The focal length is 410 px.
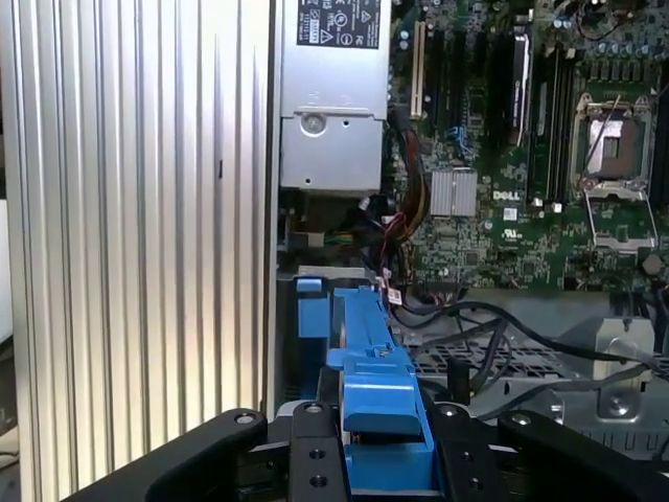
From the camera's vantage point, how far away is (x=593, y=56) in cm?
39.2

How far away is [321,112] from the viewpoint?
0.833 ft

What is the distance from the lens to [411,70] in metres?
0.387

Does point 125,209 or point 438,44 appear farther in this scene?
point 125,209

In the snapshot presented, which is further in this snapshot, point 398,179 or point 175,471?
point 398,179

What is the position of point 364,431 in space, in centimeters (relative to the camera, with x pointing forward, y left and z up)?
(9.6, -0.7, -4.2)

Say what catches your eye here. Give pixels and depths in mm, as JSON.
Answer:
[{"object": "power supply", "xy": [330, 104], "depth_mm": 253}]

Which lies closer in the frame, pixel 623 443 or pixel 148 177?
pixel 623 443

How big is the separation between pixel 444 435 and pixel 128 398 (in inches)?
17.82

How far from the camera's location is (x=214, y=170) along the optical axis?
42.6cm

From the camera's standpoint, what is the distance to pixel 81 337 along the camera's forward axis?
0.442 metres

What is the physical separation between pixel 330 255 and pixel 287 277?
0.068 meters

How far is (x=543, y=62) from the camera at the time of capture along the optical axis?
386 millimetres

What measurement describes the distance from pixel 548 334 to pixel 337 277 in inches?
10.98

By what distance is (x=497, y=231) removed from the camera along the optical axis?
409 millimetres

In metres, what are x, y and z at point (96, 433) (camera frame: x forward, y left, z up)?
(0.448, 0.265, -0.199)

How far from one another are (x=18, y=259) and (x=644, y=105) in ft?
2.188

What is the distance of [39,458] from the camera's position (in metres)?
0.453
